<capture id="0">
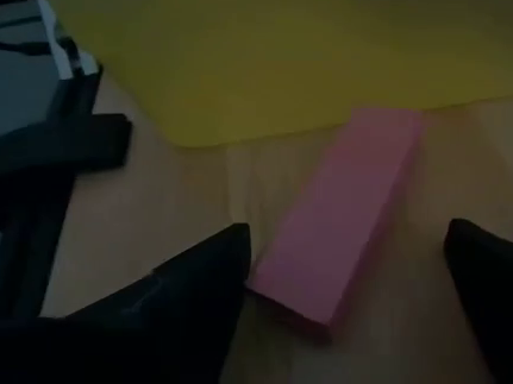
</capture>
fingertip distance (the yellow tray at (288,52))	2.2 inches.
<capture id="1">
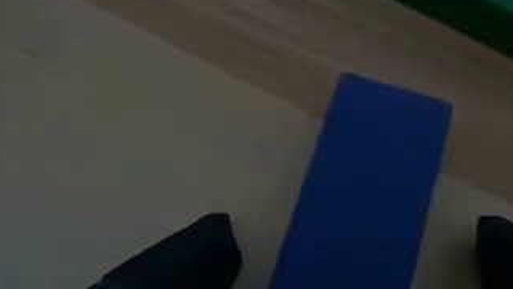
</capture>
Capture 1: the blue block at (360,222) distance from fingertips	0.9 inches.
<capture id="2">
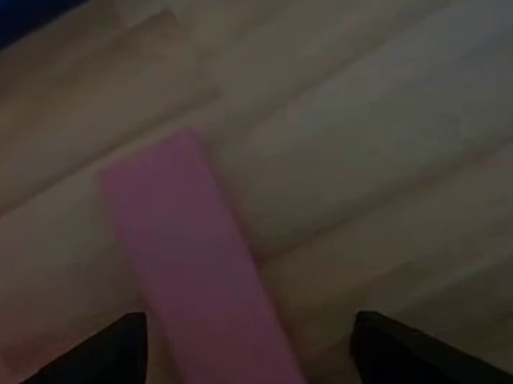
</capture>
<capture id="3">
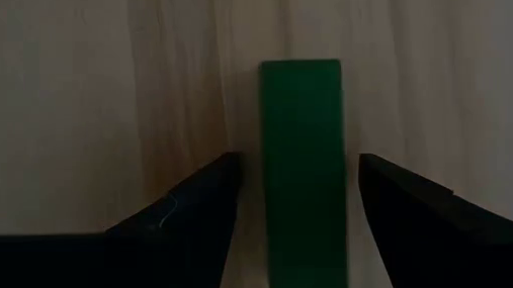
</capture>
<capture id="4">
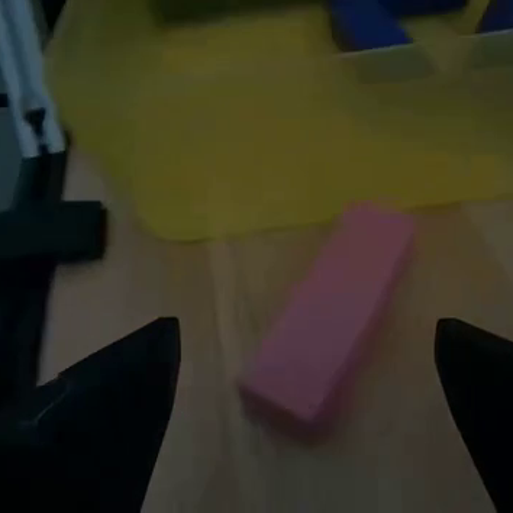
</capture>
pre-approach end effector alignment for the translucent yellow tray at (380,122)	0.9 inches to the right, 1.7 inches up.
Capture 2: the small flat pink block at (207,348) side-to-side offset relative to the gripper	0.4 inches to the left.
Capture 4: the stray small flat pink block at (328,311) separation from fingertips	1.2 inches.
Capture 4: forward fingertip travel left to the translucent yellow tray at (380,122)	2.0 inches.
